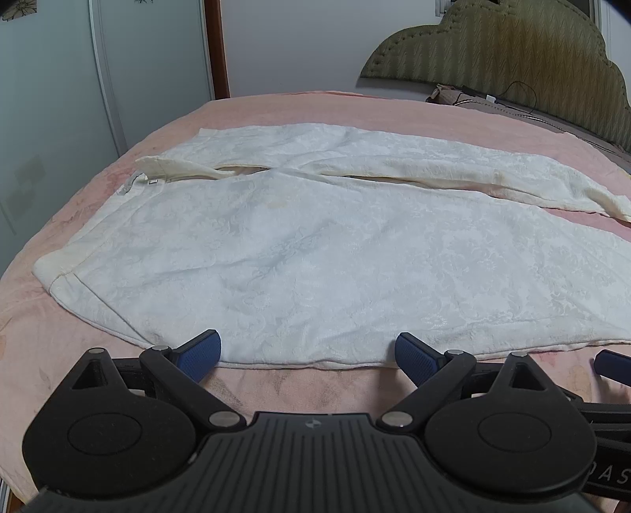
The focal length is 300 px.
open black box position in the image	Open black box not visible.
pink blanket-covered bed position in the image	(299, 382)
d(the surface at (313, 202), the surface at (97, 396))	222 millimetres.
